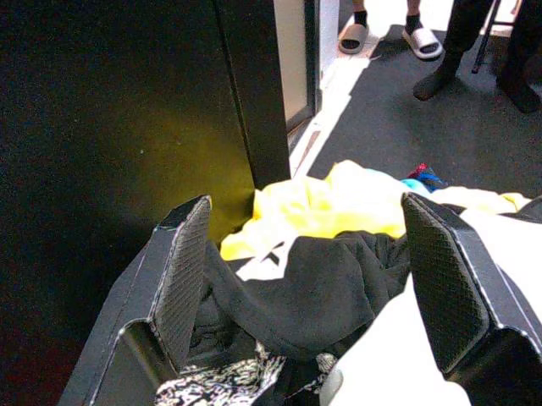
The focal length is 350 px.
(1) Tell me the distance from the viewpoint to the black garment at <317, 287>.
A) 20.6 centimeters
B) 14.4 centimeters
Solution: A) 20.6 centimeters
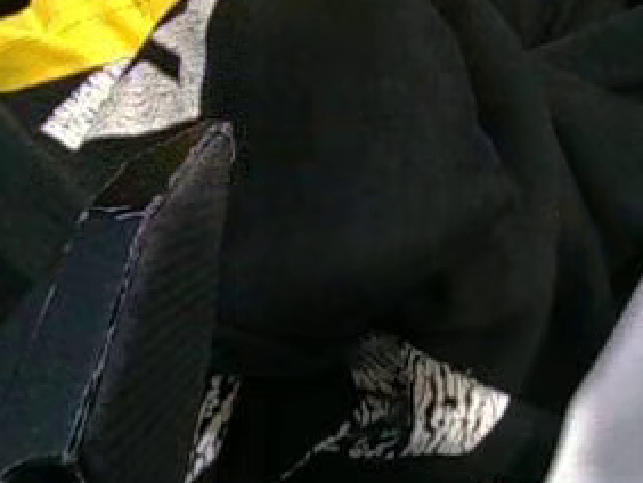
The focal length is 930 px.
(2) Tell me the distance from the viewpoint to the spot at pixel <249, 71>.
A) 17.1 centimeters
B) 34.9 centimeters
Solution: A) 17.1 centimeters
